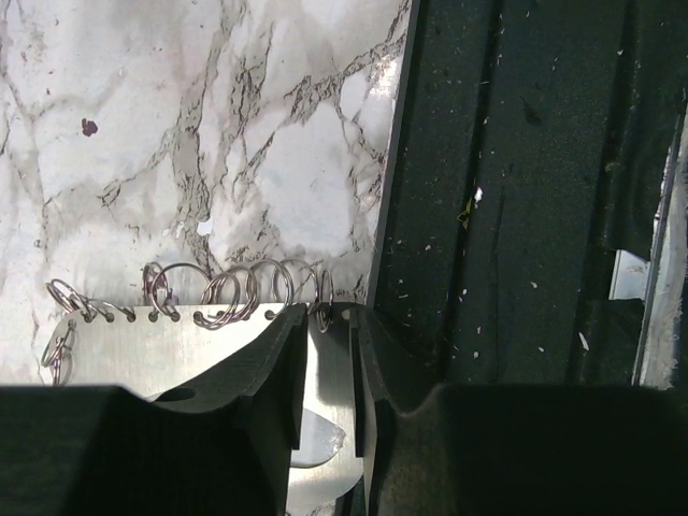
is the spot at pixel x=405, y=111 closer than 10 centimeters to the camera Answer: No
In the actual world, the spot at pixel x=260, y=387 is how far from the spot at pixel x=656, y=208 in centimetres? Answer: 13.4
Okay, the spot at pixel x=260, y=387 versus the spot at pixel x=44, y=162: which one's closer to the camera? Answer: spot at pixel x=260, y=387
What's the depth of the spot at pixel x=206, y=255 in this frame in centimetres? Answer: 17.5
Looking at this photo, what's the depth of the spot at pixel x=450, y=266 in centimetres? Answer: 15.4
